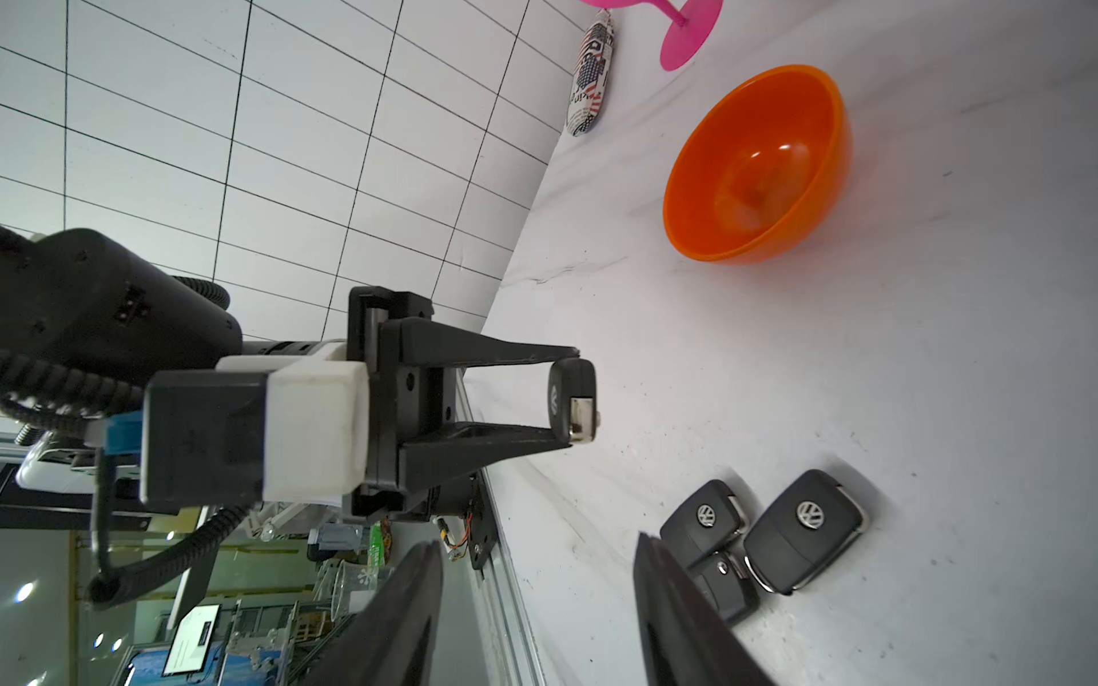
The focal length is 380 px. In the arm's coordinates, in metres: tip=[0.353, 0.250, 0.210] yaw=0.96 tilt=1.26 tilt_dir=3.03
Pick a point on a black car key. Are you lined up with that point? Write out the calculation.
Black car key: pixel (814, 520)
Going straight down, the gripper lands at: (863, 577)
Offset right in the image ≈ -0.008 m
Offset up in the image ≈ 0.024 m
Image right, in the arm's axes = (cos(yaw), sin(yaw)) = (cos(0.96), sin(0.96)) = (0.574, 0.819)
Image up, in the arm's axes = (-sin(yaw), cos(yaw)) = (-0.819, 0.574)
Move = offset right × image right + offset up × image up = -0.008 × (0.574, 0.819) + 0.024 × (-0.819, 0.574) = (-0.024, 0.007) m
Target = tip + move = (0.353, 0.250) + (-0.024, 0.007) = (0.329, 0.257) m
Distance to move = √((-0.024)² + 0.007²) = 0.025 m
Lined up (within 0.02 m)? 0.025 ≥ 0.02, so no
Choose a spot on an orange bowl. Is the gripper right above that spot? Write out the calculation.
Orange bowl: pixel (756, 182)
Going straight down, the gripper lands at: (863, 577)
Offset right in the image ≈ 0.027 m, after correcting for the viewing angle (in raw pixels, the point is left of the landing spot)
Offset up in the image ≈ 0.226 m
Image right, in the arm's axes = (cos(yaw), sin(yaw)) = (cos(0.96), sin(0.96)) = (0.574, 0.819)
Image up, in the arm's axes = (-sin(yaw), cos(yaw)) = (-0.819, 0.574)
Move = offset right × image right + offset up × image up = 0.027 × (0.574, 0.819) + 0.226 × (-0.819, 0.574) = (-0.170, 0.152) m
Target = tip + move = (0.353, 0.250) + (-0.170, 0.152) = (0.183, 0.402) m
Distance to move = √((-0.170)² + 0.152²) = 0.228 m
Lined up (within 0.02 m)? 0.228 ≥ 0.02, so no
